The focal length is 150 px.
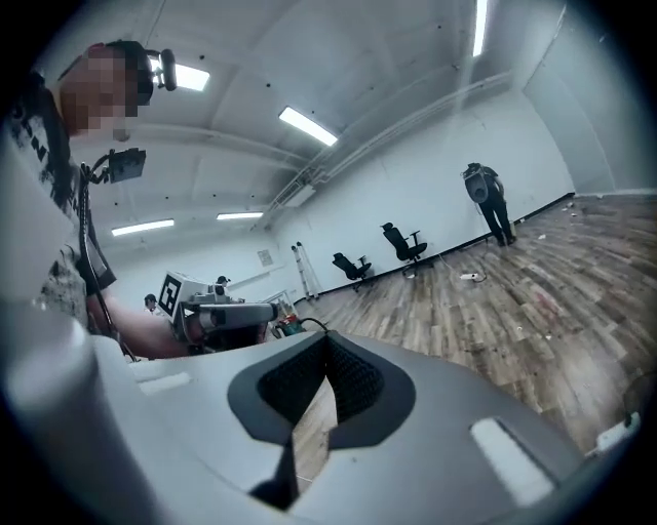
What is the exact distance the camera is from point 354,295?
329.7cm

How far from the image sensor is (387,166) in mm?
3068

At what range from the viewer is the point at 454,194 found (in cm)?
248.6

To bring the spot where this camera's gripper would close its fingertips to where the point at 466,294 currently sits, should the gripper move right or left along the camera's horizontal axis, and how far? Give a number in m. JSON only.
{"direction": "right", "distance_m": 1.473}

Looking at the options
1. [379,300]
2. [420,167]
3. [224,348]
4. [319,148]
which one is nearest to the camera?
[224,348]

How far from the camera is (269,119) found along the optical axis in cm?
204.3

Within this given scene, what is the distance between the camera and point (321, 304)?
3.88 meters

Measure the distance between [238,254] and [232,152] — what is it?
9.833 feet

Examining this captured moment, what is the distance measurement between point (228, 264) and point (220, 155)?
2876 millimetres

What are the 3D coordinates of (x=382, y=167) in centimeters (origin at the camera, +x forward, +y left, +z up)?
(313.8, -122.6, 204.4)

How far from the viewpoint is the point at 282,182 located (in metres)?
3.88

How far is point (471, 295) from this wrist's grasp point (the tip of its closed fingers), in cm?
189.0

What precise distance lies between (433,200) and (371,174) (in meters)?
1.50

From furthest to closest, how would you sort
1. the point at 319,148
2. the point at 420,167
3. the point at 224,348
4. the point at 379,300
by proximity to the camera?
the point at 319,148
the point at 420,167
the point at 379,300
the point at 224,348

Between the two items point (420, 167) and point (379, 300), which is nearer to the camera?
point (379, 300)

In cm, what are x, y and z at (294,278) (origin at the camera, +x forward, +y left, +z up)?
(538.7, 118.8, -71.2)

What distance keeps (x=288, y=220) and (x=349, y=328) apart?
402.0 cm

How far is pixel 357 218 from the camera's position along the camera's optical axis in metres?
3.75

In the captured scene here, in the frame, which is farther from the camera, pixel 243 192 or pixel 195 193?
pixel 243 192

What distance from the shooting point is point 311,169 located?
318.8cm

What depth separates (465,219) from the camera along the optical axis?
2480 mm

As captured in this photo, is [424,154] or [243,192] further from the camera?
[243,192]

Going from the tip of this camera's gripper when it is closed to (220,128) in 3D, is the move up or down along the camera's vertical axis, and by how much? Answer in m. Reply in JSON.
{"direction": "up", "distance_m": 2.074}

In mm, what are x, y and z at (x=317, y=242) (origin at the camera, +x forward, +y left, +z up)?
(4551, 301, 459)

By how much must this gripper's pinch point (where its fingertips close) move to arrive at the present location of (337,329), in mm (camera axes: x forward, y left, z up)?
(2006, -139, -969)

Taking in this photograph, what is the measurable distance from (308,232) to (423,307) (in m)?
3.74

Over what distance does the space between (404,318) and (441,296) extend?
521 millimetres
